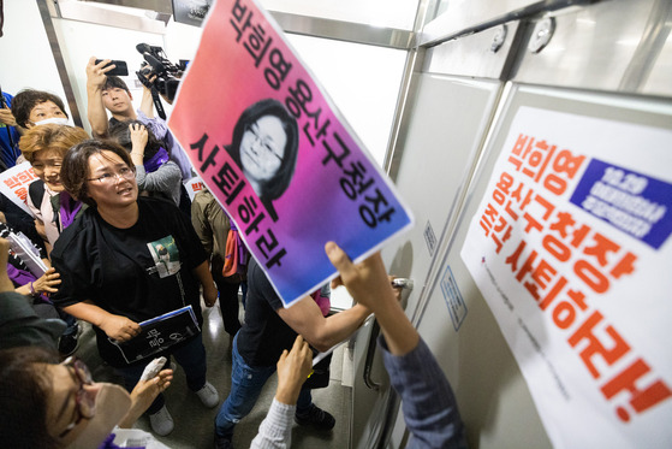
width check, the video camera located at column 161, row 74 vs 0.46 feet: is it wider Yes
Of the eyeglasses located at column 81, row 395 and the video camera located at column 161, row 74, which has the smaller depth? The eyeglasses
